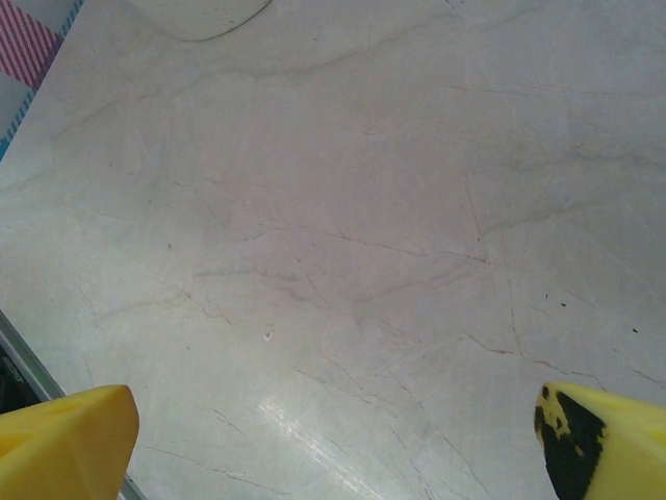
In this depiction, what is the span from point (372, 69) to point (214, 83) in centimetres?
16.6

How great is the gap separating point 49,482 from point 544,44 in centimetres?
31.9

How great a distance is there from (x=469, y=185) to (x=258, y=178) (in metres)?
0.170

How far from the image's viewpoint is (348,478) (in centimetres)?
25.4

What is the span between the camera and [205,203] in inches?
14.31

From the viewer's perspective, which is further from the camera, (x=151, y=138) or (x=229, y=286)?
(x=151, y=138)

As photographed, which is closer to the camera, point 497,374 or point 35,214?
point 497,374

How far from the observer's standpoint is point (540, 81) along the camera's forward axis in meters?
0.257

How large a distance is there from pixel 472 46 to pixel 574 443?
0.278 metres

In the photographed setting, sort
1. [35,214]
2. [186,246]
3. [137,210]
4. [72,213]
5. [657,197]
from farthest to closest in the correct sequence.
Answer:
[35,214], [72,213], [137,210], [186,246], [657,197]

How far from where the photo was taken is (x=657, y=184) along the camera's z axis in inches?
8.55

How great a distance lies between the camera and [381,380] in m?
0.259

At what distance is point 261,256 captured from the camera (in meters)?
0.323

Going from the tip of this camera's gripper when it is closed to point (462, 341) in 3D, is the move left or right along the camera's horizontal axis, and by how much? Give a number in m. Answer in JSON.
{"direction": "right", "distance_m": 0.079}

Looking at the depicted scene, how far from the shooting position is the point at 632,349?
0.206 meters

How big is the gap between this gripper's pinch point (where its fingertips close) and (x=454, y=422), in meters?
0.171

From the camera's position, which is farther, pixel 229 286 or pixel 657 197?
pixel 229 286

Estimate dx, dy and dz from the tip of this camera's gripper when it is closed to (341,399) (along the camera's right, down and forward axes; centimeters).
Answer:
(0.8, 6.2, 17.5)

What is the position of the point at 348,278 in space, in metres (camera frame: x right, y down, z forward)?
(0.014, 0.019, 0.285)

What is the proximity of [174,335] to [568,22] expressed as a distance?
1.204 feet

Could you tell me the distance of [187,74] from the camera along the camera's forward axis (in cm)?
41.7

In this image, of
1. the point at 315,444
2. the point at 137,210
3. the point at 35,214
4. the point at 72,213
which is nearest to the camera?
the point at 315,444

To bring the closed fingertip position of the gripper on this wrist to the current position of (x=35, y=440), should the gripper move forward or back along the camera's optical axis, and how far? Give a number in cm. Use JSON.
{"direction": "back", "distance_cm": 2.6}

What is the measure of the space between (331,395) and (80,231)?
337 mm

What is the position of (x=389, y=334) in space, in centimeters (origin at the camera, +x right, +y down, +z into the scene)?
(4.0, 5.4, 26.3)

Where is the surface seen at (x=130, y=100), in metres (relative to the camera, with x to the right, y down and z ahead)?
(-0.220, -0.168, 0.452)

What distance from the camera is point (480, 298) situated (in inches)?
9.60
